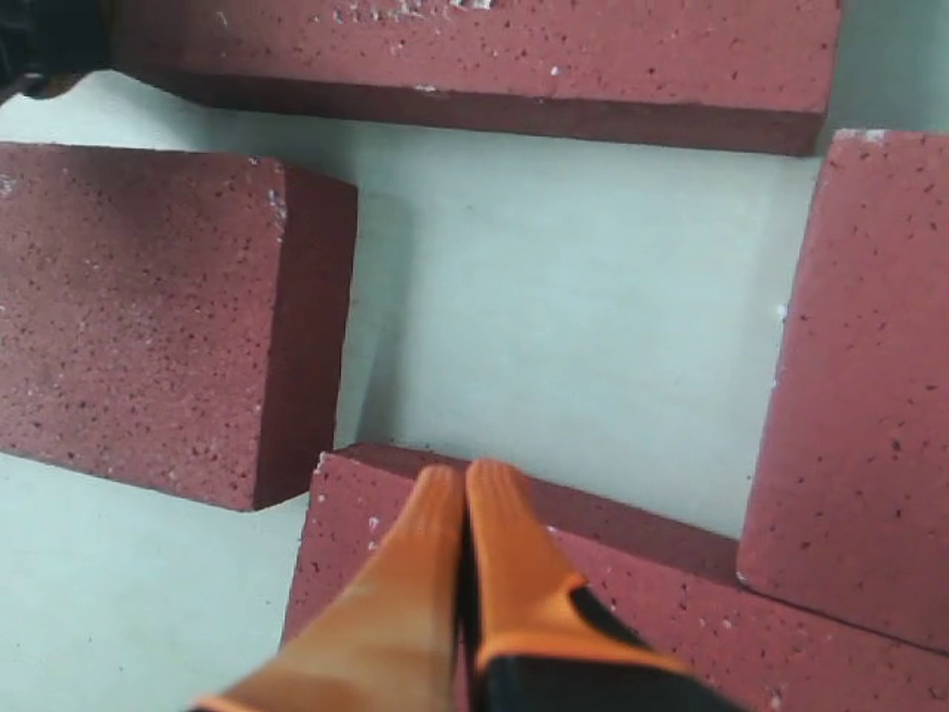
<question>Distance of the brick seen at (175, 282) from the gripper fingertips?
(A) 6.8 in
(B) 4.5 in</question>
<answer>A</answer>
